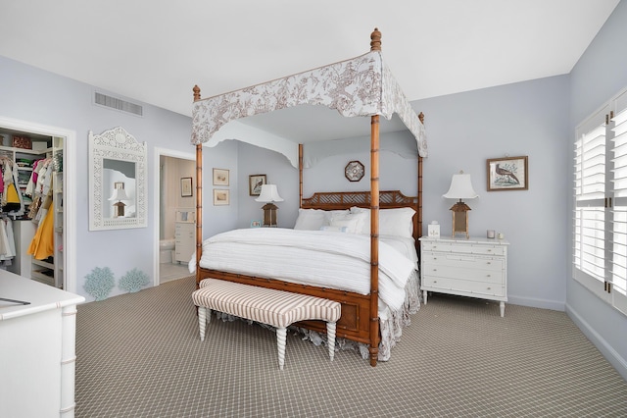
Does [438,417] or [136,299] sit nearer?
[438,417]

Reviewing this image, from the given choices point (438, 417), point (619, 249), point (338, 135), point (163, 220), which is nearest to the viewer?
point (438, 417)

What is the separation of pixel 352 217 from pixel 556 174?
2.51 metres

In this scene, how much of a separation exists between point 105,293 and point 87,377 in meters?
2.15

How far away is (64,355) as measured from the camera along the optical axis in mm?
1387

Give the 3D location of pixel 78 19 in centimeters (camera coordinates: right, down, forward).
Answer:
(-199, -161, 247)

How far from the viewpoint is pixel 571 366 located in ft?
7.44

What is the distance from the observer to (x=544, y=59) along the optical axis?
3.11 metres

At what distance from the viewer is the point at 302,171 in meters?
5.36

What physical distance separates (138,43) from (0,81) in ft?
5.38

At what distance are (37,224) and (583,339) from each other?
6.94 metres

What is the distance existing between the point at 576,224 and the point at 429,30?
2478 millimetres

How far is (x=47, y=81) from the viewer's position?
340cm

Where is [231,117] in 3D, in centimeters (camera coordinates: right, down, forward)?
(-80, -89, 284)

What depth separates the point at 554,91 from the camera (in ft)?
11.4

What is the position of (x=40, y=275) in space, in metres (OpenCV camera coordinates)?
(-4.11, 1.00, 4.39)

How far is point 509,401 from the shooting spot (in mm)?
1854

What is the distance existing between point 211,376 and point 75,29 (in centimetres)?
318

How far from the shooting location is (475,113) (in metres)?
3.90

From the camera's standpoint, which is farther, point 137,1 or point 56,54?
point 56,54

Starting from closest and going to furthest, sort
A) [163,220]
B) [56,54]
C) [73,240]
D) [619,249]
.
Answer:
[619,249]
[56,54]
[73,240]
[163,220]

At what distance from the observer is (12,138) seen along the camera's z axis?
14.9 feet

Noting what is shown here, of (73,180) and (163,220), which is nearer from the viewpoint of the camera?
(73,180)
